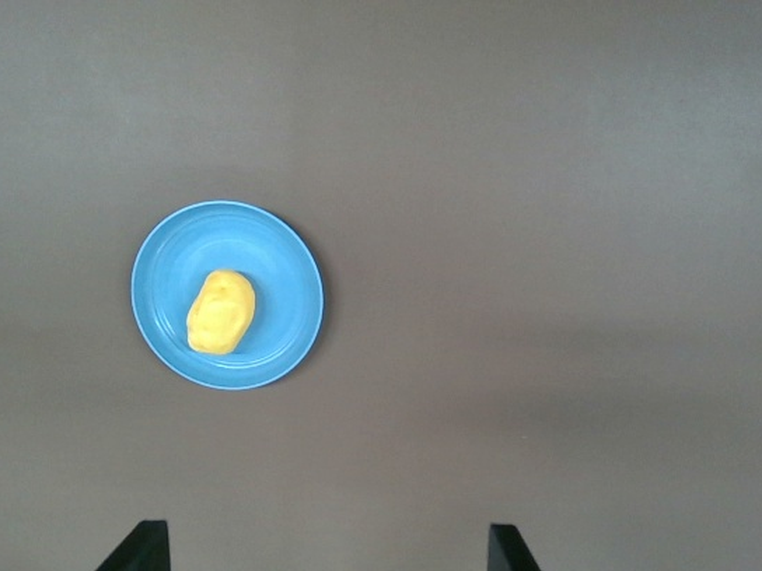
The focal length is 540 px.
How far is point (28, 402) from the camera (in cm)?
61.8
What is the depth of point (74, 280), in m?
0.58
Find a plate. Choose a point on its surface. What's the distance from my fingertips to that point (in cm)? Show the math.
Where the fingertips would meet: pixel (334, 535), depth ≈ 16.4 cm
Plate: pixel (209, 237), depth ≈ 56.3 cm
Forward = object depth − fingertip depth = 56.3 − 16.4 = 39.9 cm
Right of the fingertips ≈ -15.7 cm
Down from the fingertips ≈ -16.5 cm
Straight-line distance = √(forward² + right² + down²) = √(39.9² + (-15.7)² + (-16.5)²) = 45.9 cm
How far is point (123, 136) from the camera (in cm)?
54.4
